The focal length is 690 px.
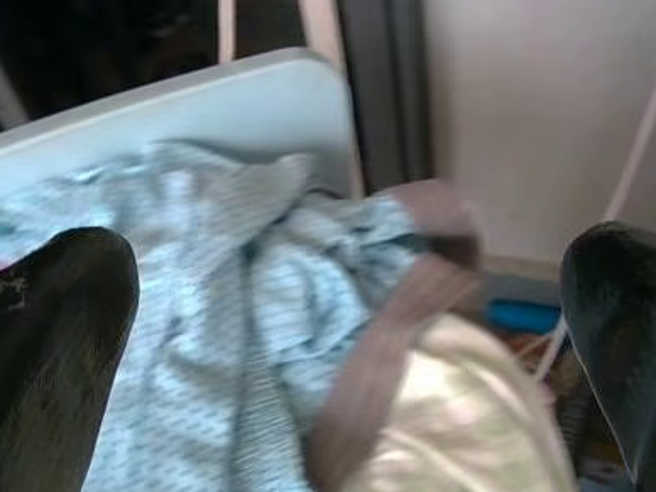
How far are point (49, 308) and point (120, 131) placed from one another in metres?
0.378

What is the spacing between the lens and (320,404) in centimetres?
31.2

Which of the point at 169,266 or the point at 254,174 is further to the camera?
the point at 254,174

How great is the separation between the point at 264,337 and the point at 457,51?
0.584m

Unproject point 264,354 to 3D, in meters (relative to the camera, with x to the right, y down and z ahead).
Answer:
(-0.030, 0.051, 0.323)

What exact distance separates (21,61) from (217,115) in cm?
75.3

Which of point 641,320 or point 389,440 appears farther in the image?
point 389,440

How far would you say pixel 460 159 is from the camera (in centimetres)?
90.6

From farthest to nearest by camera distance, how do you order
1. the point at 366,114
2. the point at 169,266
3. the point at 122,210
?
the point at 366,114 → the point at 122,210 → the point at 169,266

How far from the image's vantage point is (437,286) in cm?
33.2

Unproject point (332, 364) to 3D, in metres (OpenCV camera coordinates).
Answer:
(0.002, 0.056, 0.324)

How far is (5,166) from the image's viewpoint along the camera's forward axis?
16.58 inches

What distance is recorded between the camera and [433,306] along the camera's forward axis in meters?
0.323

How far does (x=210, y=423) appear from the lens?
0.948 ft

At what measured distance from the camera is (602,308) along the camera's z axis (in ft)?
0.302

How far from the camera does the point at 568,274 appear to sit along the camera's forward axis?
10.4cm

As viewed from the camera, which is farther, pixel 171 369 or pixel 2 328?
pixel 171 369

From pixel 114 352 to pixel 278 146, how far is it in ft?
1.236

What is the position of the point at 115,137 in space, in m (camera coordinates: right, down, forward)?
(-0.135, -0.069, 0.429)

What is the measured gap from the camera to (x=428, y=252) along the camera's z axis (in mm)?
366

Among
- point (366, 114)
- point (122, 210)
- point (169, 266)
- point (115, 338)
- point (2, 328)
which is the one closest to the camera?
point (2, 328)

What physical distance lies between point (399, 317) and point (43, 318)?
0.853ft

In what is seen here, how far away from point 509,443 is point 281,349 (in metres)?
0.110
